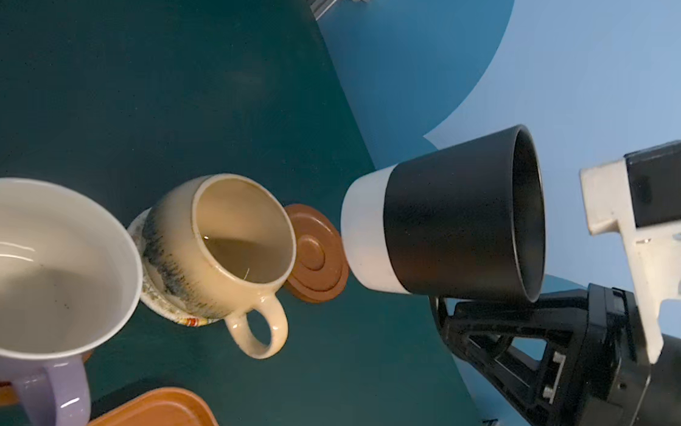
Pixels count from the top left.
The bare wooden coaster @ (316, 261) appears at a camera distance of 479 millimeters.
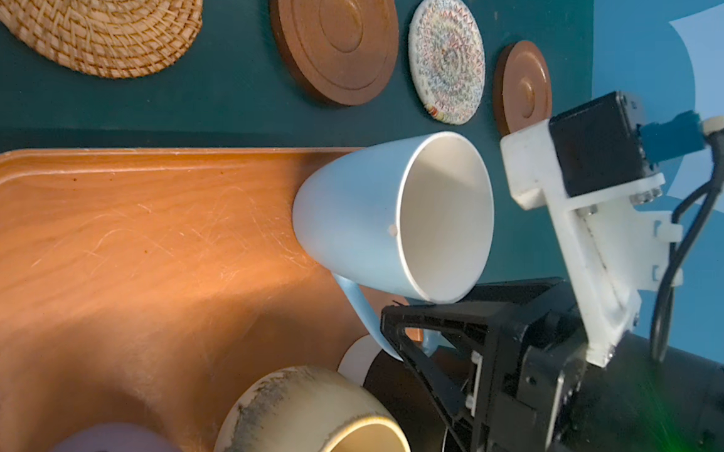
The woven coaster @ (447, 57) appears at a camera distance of 376 millimeters.
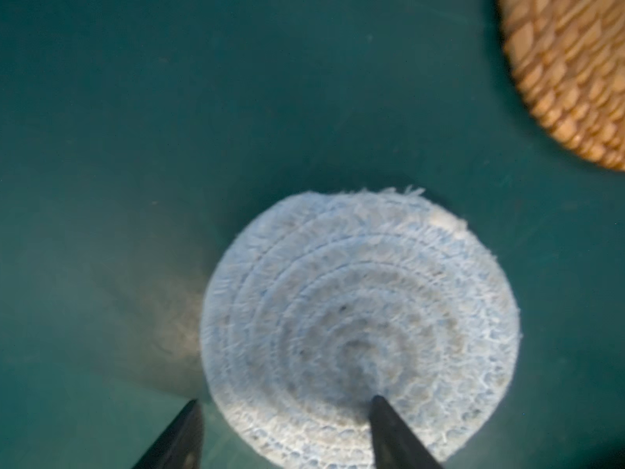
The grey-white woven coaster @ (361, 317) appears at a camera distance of 87 millimeters.
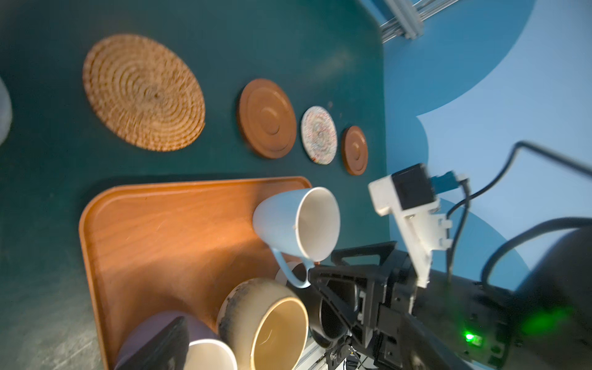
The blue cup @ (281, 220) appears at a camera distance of 239 millimeters.
